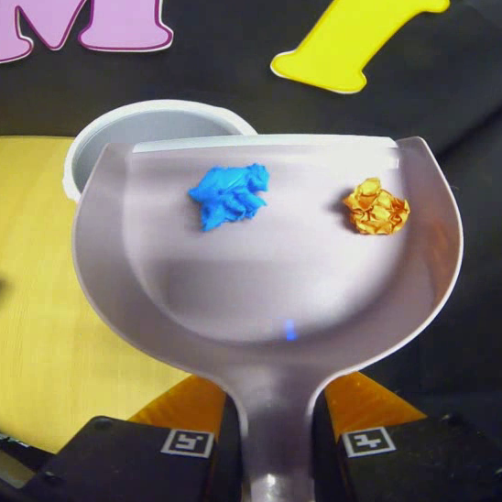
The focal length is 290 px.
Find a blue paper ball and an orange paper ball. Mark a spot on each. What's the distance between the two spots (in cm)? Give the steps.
Blue paper ball: pixel (228, 194), depth ≈ 17.6 cm
Orange paper ball: pixel (376, 206), depth ≈ 17.2 cm
Offset across the image ≈ 9.1 cm
Depth offset = 17.6 - 17.2 = 0.4 cm
Straight-line distance = √(offset across the image² + depth offset²) = √(9.1² + 0.4²) = 9.1 cm
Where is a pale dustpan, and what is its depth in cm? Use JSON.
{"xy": [272, 297], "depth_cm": 16.7}
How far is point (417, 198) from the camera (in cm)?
18.0
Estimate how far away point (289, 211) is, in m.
0.18
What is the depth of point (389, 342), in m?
0.13
